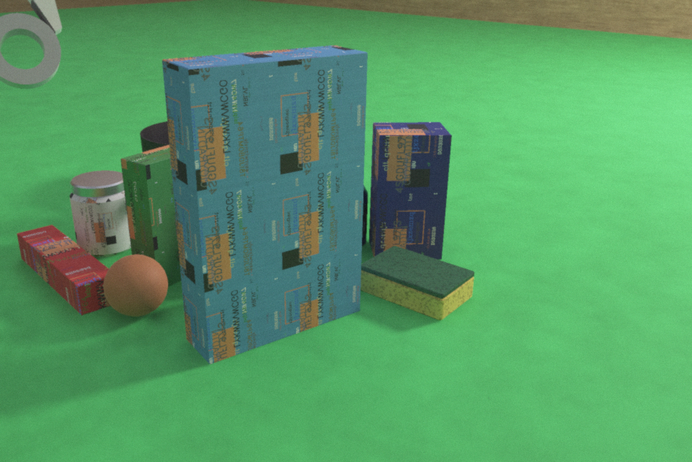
The range from the camera to the jar at <100, 213> is 83.8 centimeters.
Depth comparison of the sponge at <417, 281> and the box at <267, 191>: the farther is the sponge.
Relative to the camera, the spot at pixel <367, 170> is deeper than the spot at pixel <357, 197> by 52.6 centimeters.
Of the spot at pixel <169, 200> and the spot at pixel <525, 393>, the one farther from the camera is the spot at pixel <169, 200>.
The spot at pixel <286, 200> appears at a camera distance of 64.0 centimeters.
The sponge at <417, 281> lies at a distance from the spot at pixel <367, 170> of about 50.2 centimeters.
The depth of the spot at pixel <125, 301> is 69.7 centimeters.
